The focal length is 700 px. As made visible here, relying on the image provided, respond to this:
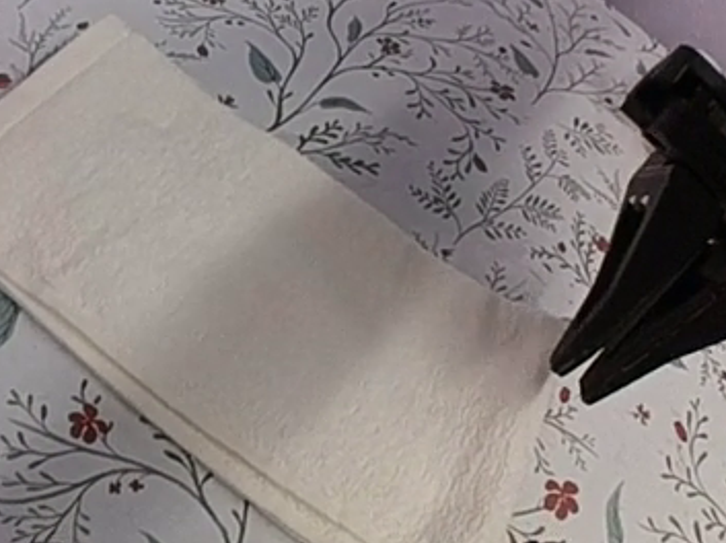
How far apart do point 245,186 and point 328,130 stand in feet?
0.215

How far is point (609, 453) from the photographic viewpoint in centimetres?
28.2

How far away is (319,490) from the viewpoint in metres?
0.223

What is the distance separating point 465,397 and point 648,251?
0.098 meters

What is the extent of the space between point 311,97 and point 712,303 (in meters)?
0.217

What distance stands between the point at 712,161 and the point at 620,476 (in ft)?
0.487

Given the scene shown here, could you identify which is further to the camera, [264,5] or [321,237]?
[264,5]

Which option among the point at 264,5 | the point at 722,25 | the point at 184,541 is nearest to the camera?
the point at 184,541

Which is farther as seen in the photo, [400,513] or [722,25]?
[722,25]

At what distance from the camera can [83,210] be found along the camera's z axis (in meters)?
0.245

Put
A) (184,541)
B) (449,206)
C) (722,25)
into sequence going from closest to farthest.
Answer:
(184,541) → (449,206) → (722,25)

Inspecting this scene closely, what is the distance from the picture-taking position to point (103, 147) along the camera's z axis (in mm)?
264

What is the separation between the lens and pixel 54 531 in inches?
7.14

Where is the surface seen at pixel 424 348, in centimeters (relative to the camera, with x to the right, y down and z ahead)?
(2.4, 3.0, 27.2)

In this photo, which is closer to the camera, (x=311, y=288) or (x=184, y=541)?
(x=184, y=541)

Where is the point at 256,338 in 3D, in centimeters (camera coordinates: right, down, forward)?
(-3.7, 2.4, 24.4)

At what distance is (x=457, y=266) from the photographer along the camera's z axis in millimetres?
309

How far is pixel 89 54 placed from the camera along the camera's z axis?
0.942ft

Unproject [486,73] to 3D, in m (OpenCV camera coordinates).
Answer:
(0.078, -0.122, 0.418)

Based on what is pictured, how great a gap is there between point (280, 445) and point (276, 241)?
8.3cm

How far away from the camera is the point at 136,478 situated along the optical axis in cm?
20.2

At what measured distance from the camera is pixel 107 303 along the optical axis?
0.230 metres

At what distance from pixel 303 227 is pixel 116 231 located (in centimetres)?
7.5
